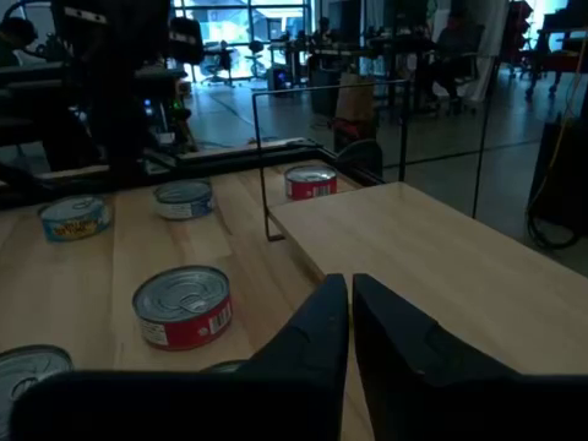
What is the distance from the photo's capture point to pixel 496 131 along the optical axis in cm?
393.1

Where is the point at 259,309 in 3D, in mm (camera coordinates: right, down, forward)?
(-33, 85, 383)

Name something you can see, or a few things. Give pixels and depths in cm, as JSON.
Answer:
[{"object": "red tin", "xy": [181, 305], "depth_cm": 34.6}]

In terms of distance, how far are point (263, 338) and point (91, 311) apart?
7.02 inches

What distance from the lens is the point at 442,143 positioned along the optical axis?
3832mm

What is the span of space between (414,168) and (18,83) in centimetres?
285.5

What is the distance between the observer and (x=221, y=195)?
2.188ft

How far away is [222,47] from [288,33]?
2.348 ft

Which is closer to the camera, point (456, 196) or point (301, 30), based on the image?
point (456, 196)

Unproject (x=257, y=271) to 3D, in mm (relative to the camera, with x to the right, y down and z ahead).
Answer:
(-40, 57, 445)

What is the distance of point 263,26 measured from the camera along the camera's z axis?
424.8cm

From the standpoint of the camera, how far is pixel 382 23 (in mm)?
4334

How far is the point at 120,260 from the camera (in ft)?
1.590

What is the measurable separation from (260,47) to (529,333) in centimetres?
440.4

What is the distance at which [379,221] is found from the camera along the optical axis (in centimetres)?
44.8

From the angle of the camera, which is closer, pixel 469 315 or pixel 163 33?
pixel 469 315

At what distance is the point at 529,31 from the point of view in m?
4.040

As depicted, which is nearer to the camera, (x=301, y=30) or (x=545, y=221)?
(x=545, y=221)
